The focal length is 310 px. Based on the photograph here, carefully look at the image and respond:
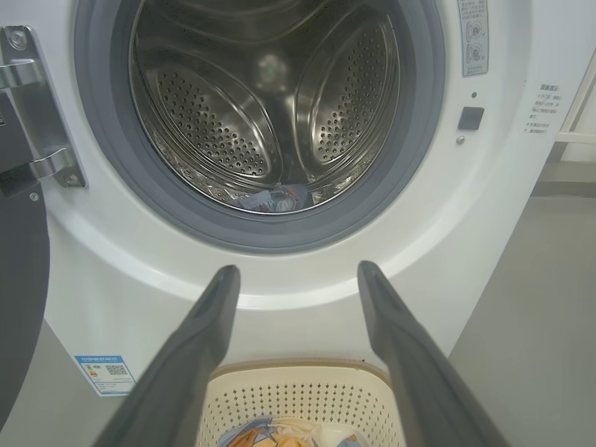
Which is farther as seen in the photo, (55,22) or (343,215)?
(343,215)

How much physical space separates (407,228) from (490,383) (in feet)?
1.228

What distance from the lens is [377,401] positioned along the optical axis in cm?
40.3

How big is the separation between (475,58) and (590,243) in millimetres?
970

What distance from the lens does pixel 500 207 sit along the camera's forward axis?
323 millimetres

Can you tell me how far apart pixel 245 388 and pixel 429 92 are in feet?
1.372

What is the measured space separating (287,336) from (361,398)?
134mm

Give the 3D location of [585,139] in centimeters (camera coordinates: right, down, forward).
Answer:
(115.1, -33.4, 114.3)

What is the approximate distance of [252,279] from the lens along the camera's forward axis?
37.7 centimetres

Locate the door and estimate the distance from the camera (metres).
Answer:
(31, 261), 0.242 metres

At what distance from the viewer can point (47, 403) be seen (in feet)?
1.530

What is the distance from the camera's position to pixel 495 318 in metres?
0.631

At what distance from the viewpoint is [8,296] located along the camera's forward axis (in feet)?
0.737

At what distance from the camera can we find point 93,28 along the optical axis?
0.223 metres

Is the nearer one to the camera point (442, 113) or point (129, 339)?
point (442, 113)

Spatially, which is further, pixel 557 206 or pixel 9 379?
pixel 557 206

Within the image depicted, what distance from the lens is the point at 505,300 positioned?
674 mm

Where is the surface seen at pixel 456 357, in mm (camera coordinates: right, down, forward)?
(290, 246, 550)
